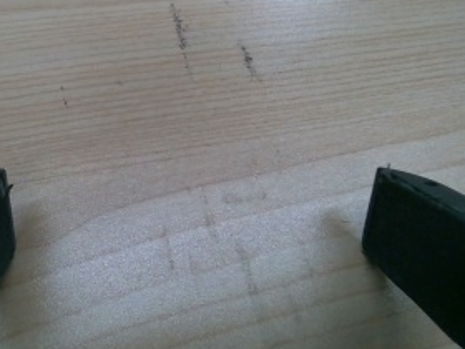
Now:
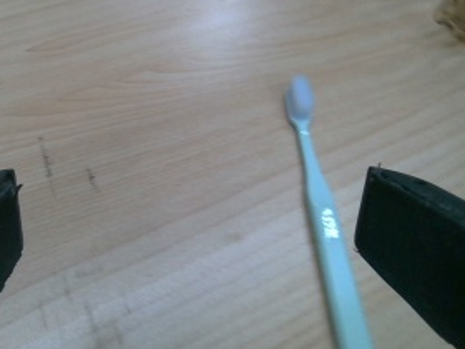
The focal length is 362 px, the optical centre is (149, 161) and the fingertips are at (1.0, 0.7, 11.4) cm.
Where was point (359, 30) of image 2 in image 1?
out of view
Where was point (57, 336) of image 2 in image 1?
[190, 288]
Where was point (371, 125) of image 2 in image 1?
out of view
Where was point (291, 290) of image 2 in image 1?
out of view
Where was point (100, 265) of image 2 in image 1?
[263, 190]
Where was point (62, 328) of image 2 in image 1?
[199, 277]
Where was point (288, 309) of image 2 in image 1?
out of view
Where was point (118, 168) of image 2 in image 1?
[292, 53]
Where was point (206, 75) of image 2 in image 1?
out of view
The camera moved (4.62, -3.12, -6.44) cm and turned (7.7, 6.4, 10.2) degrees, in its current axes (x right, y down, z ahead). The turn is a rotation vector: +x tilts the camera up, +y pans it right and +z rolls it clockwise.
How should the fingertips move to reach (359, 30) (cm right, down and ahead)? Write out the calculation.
Match in image 1: out of view, so can't triangulate
Depth ≈ 26.5 cm
Right of the camera ≈ 15.5 cm
Down from the camera ≈ -9.7 cm
Offset = (right, down, depth) − fingertips = (15.5, -9.7, 26.5) − (1.0, 0.7, 11.4) = (14.5, -10.4, 15.1) cm
Between the fingers? no
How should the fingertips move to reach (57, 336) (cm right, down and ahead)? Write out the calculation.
Match in image 1: (190, 288)
Lens distortion: small
Corrected for the turn = (190, 288) rotated by (-7.7, -6.4, -10.2) degrees = (178, 338)
Parallax in x = 178 − 57 = 121 px
Pixels from centre = 178 − 149 = 29 px
Depth = (focal length × move right − pixels from centre × move ahead) ÷ parallax = (362 × 4.62 − 29 × (-6.44)) ÷ 121 = (1672.44 − (-186.76)) ÷ 121 = 1859.2 ÷ 121 = 15.4 cm
Right of the camera = (x − centre x) × depth ÷ focal length = (57 − 149) × 15.4 ÷ 362 = -3.9 cm
Down from the camera = (y − centre y) × depth ÷ focal length = (336 − 161) × 15.4 ÷ 362 = 7.4 cm
Offset = (right, down, depth) − fingertips = (-3.9, 7.4, 15.4) − (1.0, 0.7, 11.4) = (-4.9, 6.7, 4.0) cm
Between the fingers? no
